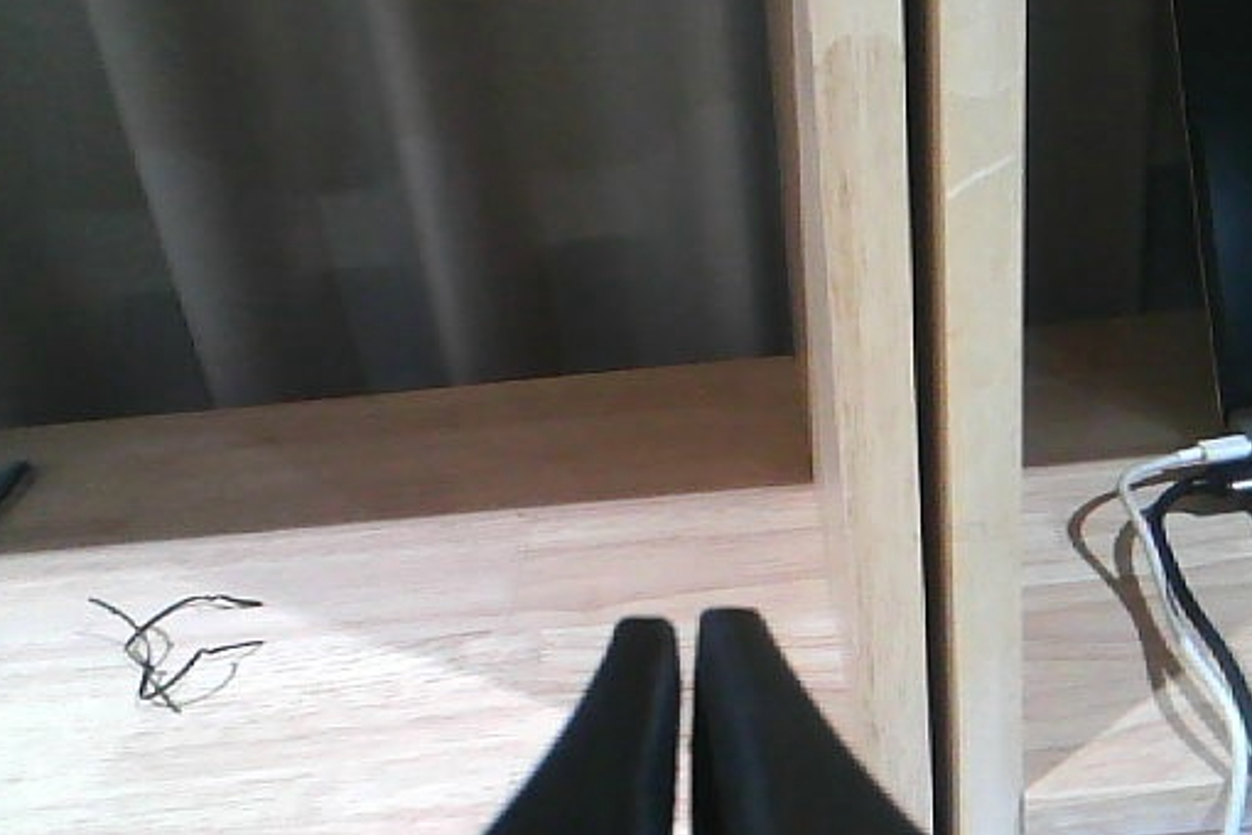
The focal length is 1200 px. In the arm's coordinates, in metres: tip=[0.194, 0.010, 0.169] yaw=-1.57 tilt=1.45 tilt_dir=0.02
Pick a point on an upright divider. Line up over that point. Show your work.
Upright divider: pixel (855, 300)
Where the gripper would land: below the image
Gap right in the image ≈ 0.032 m
Gap up in the image ≈ 0.141 m
Image right, in the arm's axes = (cos(yaw), sin(yaw)) = (cos(-1.57), sin(-1.57)) = (0.001, -1.000)
Image up, in the arm's axes = (-sin(yaw), cos(yaw)) = (1.000, 0.001)
Move = gap right × image right + gap up × image up = 0.032 × (0.001, -1.000) + 0.141 × (1.000, 0.001) = (0.141, -0.032) m
New position = tip + move = (0.194, 0.010) + (0.141, -0.032) = (0.335, -0.022) m
Length of the move = √(0.141² + (-0.032)²) = 0.145 m
Lined up before moving (within 0.02 m)? 0.145 ≥ 0.02, so no
